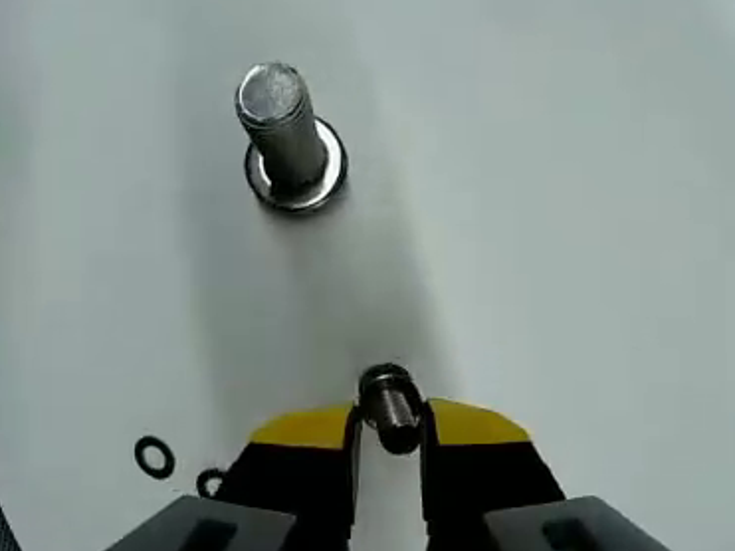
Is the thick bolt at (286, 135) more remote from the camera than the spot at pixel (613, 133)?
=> no
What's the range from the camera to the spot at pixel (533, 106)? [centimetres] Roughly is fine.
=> approximately 16 cm
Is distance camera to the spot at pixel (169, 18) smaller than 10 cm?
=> no
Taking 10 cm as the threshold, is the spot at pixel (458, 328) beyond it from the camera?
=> yes
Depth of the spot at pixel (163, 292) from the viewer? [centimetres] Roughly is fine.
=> approximately 15 cm
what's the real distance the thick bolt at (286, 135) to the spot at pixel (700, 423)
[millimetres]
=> approximately 224 mm
